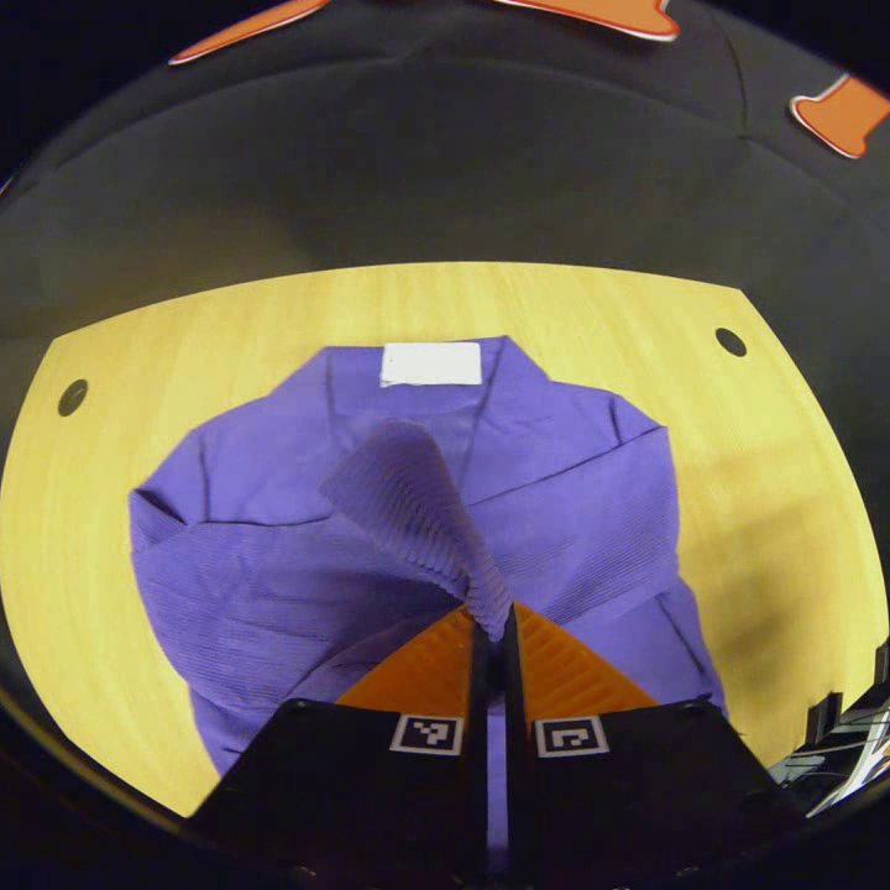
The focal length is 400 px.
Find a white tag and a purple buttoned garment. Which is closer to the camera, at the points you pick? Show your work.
White tag: at (420, 362), depth ≈ 35.9 cm
Purple buttoned garment: at (293, 579), depth ≈ 23.6 cm
Comparison: 23.6 < 35.9
Answer: purple buttoned garment
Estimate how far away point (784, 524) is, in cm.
34.2
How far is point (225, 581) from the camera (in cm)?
22.9
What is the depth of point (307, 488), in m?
0.28
